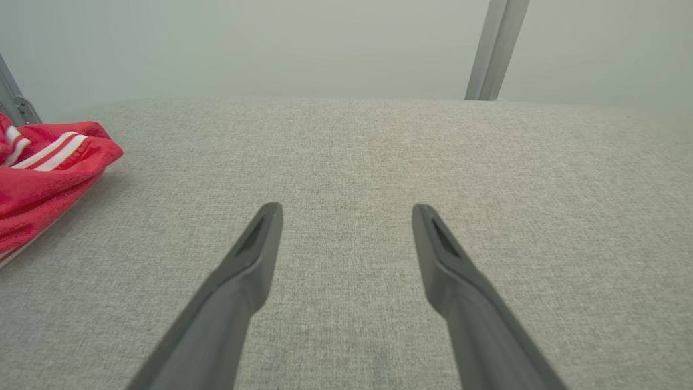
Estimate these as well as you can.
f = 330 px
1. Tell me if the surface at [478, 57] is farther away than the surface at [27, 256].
Yes.
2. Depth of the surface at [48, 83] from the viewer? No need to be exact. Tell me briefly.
0.65 metres or so.
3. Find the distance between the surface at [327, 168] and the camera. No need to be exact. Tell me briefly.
It's about 0.26 metres away.
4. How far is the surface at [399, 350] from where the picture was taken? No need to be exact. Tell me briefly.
Roughly 0.15 metres from the viewpoint.
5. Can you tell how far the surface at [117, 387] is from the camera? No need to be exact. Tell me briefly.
About 0.13 metres from the camera.
